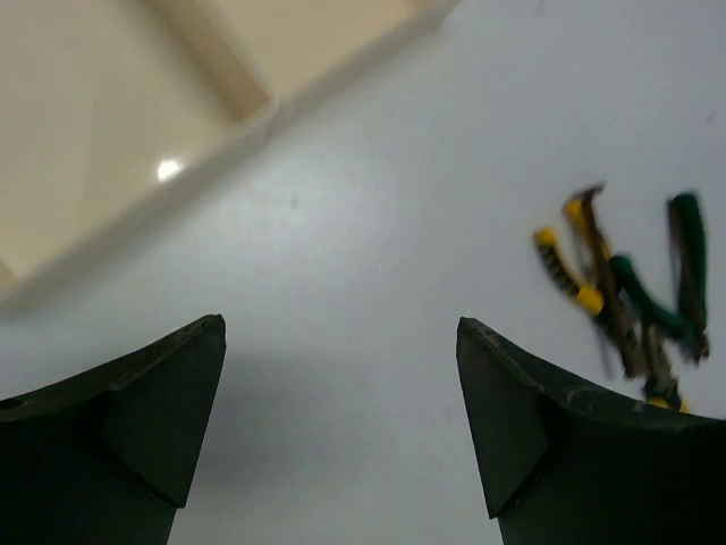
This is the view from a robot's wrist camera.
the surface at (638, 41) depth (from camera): 39.1 centimetres.
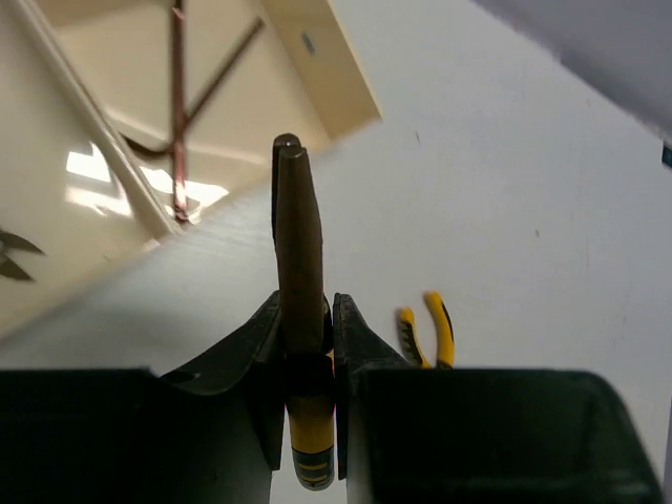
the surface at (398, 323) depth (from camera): 39.5 centimetres.
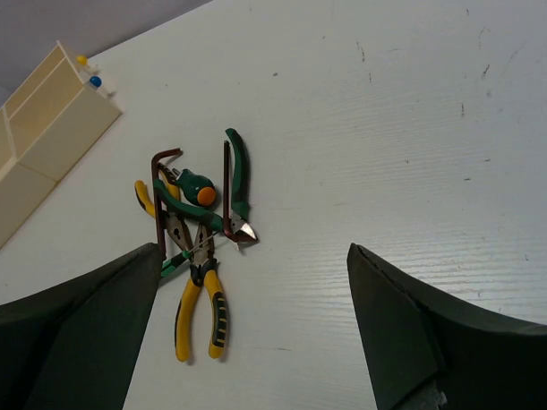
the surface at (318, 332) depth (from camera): 28.9 centimetres.
